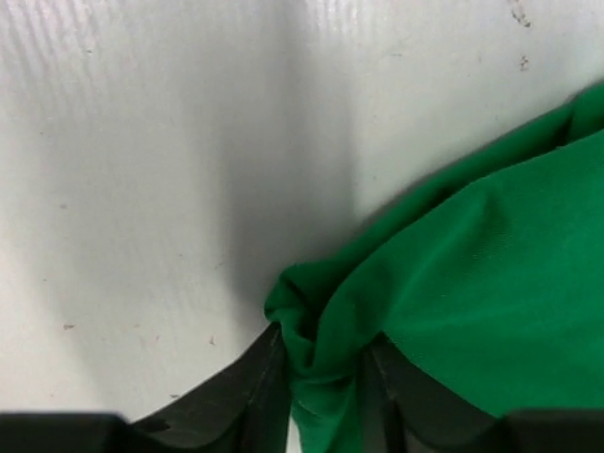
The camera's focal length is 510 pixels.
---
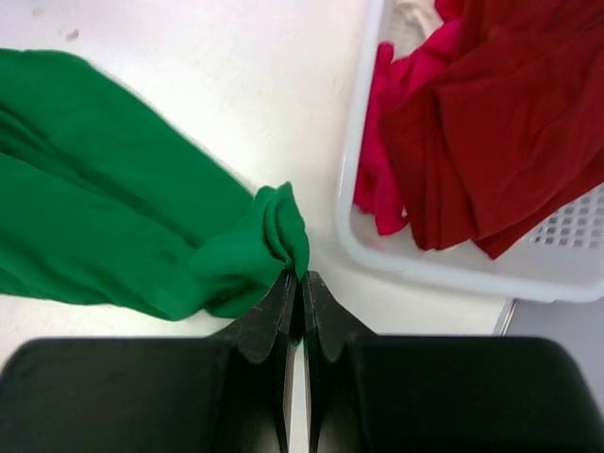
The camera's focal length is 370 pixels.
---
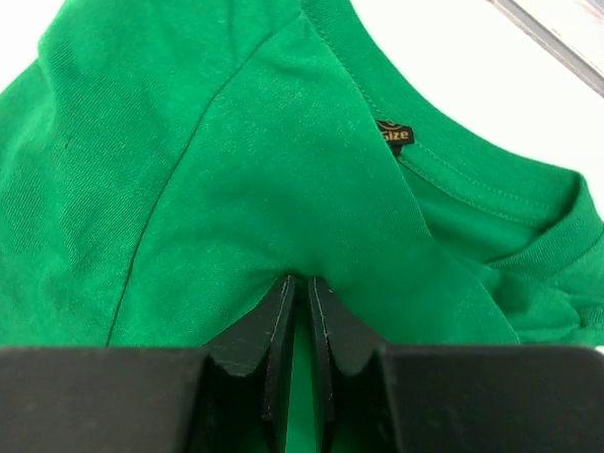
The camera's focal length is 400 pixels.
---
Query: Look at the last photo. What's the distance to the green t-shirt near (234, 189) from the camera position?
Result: The image puts the green t-shirt near (234, 189) at a depth of 14.2 cm.
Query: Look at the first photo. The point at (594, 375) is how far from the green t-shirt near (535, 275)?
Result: Taking depth into account, the green t-shirt near (535, 275) and the point at (594, 375) are 4.9 cm apart.
